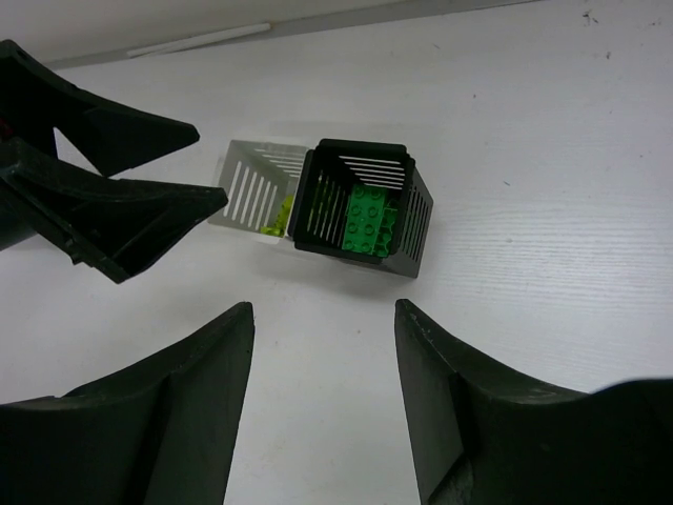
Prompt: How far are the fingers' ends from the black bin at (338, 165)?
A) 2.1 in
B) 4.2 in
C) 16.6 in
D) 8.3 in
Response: D

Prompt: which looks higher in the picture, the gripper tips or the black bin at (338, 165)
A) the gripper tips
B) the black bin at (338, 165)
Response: B

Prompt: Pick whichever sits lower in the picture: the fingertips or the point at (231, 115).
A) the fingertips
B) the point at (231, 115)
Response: A

